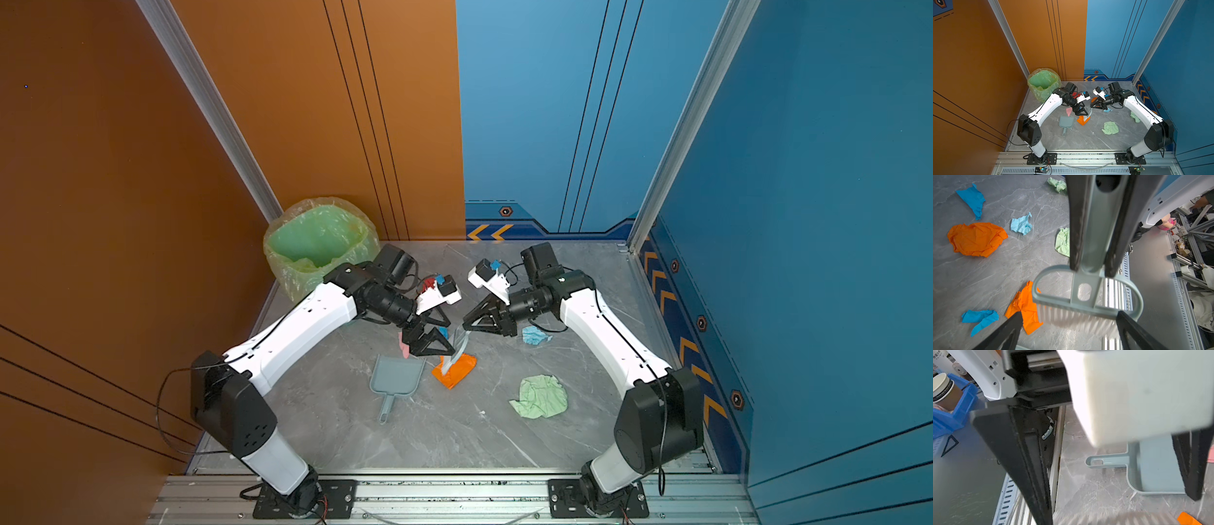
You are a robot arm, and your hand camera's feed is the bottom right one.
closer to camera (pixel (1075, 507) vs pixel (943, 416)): Pixel (1075, 507).
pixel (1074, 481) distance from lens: 458 mm.
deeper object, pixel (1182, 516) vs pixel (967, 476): Pixel (967, 476).
